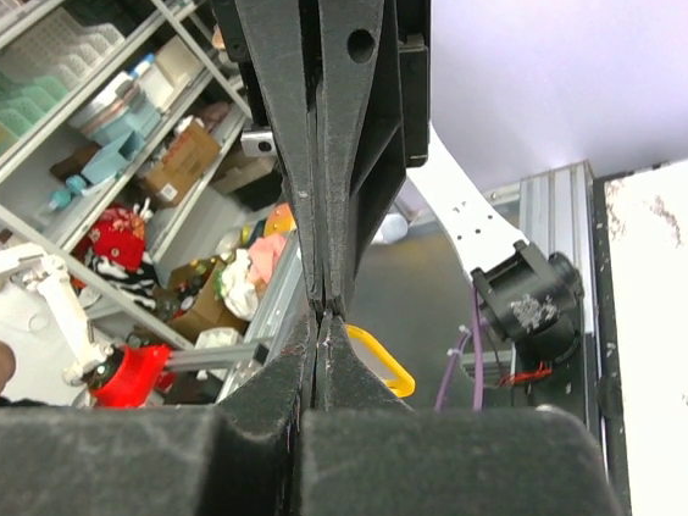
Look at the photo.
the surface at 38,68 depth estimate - 203.7 centimetres
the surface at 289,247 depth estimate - 99.1 centimetres
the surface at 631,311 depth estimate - 50.0 centimetres
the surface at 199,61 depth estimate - 251.2 centimetres
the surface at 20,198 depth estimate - 203.4 centimetres
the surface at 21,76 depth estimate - 197.9 centimetres
